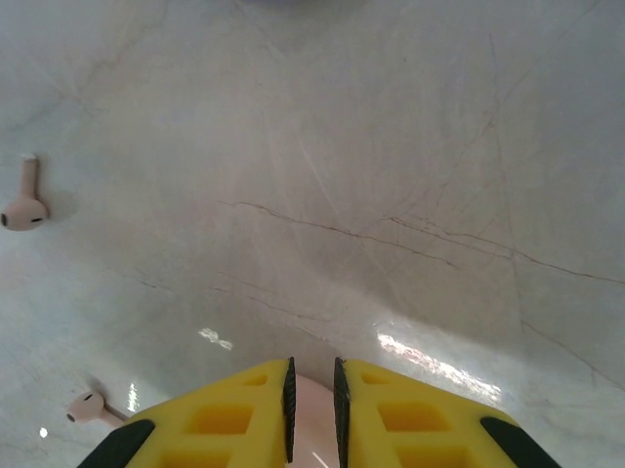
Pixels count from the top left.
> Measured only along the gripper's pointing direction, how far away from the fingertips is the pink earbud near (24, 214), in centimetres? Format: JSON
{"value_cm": 7.7}
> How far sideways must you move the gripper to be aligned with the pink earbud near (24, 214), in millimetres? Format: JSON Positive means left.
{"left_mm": 120}
